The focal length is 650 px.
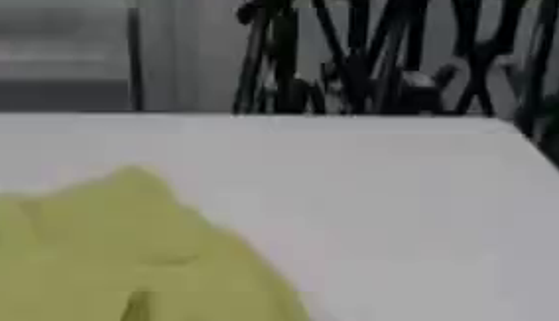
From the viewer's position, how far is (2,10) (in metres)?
1.436

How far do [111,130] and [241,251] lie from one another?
0.291m

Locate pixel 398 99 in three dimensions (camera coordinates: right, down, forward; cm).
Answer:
(24.3, -12.2, 135.6)

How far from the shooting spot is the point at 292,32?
115.9 cm

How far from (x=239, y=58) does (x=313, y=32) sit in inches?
8.55

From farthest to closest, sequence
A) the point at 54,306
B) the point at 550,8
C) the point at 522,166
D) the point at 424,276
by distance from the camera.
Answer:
the point at 550,8, the point at 522,166, the point at 424,276, the point at 54,306

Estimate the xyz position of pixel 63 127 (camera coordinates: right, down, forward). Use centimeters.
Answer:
(-22.2, -3.3, 67.4)

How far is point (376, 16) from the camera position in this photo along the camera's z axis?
1.346 meters

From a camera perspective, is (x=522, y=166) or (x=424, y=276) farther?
(x=522, y=166)

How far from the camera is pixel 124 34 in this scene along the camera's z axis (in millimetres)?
1283

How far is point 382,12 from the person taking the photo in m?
1.346

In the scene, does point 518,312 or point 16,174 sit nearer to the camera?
point 518,312

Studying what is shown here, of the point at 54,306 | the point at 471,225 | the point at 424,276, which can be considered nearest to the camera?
the point at 54,306

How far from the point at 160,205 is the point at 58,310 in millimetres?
129

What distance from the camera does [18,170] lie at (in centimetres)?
57.5

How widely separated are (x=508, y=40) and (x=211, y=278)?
3.975ft

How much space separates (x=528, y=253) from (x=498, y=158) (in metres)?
0.182

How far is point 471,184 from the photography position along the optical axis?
0.575 meters

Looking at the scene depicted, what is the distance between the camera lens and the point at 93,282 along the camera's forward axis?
401mm

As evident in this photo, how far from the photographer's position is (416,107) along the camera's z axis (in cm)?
137.0

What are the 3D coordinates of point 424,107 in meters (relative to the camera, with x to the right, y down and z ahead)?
(0.301, -0.108, 1.381)

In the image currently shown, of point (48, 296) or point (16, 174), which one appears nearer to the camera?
point (48, 296)

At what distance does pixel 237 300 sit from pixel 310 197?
0.176 metres
